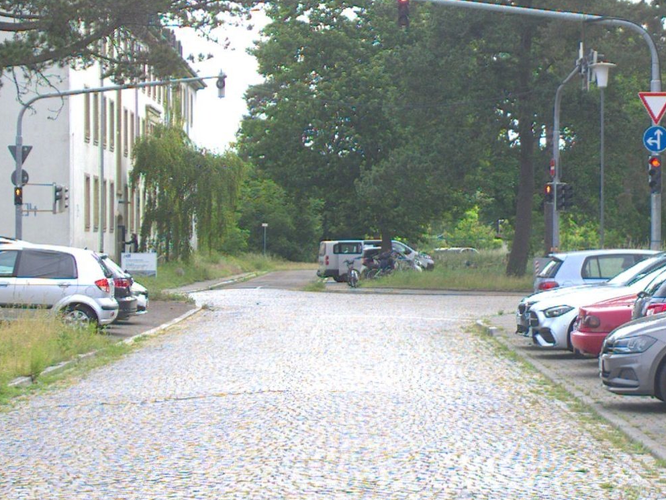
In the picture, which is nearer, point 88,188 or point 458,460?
point 458,460

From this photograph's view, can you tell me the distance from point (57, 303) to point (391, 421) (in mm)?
14338

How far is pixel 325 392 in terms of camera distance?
78.2 feet

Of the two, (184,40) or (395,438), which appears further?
(184,40)

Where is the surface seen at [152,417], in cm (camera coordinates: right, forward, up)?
(-160, 2046, -148)

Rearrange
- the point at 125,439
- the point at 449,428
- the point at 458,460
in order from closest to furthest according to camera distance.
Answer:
the point at 458,460 < the point at 125,439 < the point at 449,428

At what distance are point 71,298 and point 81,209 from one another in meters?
40.4

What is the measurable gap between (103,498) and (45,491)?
0.73 m

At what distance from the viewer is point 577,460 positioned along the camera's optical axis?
666 inches

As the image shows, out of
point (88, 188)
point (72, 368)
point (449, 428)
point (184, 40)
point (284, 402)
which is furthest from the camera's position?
point (88, 188)

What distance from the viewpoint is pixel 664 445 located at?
1852cm

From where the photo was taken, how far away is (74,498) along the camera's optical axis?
14.1m

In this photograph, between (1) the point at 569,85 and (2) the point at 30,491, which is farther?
(1) the point at 569,85

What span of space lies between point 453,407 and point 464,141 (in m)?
57.6

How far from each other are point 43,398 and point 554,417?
5.68 meters

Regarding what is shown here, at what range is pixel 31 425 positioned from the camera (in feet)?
65.1

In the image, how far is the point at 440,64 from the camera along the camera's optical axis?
3083 inches

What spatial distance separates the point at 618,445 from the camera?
18.8 meters

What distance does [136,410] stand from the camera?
21.3 m

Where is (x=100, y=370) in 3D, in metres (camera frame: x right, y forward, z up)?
(-2.94, 29.03, -1.51)

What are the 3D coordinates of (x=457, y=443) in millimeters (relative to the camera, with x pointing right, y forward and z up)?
(974, 17972, -1502)

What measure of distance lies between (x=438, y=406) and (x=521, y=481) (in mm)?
6700

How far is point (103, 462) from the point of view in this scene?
53.8ft
